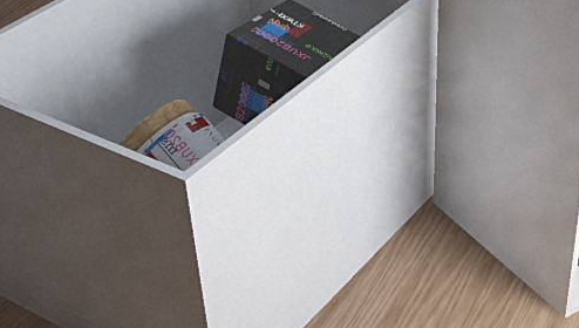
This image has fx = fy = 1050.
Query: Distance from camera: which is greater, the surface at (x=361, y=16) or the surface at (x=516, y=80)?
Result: surface at (x=361, y=16)
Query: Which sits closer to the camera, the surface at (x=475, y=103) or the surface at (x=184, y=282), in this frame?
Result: surface at (x=184, y=282)
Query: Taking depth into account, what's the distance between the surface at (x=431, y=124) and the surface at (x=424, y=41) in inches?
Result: 3.7
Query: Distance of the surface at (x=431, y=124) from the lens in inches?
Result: 37.6
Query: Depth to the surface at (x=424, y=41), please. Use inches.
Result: 35.1
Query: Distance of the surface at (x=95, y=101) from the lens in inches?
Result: 37.8
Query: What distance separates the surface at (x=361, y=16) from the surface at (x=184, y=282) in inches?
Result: 15.2
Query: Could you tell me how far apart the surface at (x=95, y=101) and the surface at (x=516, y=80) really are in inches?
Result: 15.0
